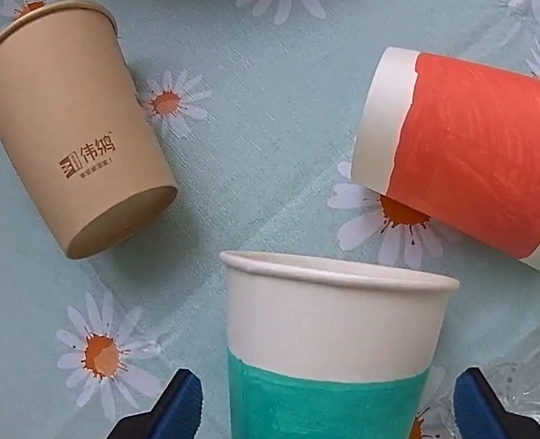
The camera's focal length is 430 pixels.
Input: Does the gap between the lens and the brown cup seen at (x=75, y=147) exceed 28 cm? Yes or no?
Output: no
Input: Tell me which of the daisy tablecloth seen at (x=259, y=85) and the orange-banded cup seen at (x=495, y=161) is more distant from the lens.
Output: the daisy tablecloth
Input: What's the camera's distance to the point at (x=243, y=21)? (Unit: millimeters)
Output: 187 mm
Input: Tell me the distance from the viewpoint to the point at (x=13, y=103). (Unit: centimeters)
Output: 12.8 cm
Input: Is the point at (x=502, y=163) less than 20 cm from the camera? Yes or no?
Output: yes
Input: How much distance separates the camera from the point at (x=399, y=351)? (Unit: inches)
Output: 3.9 in
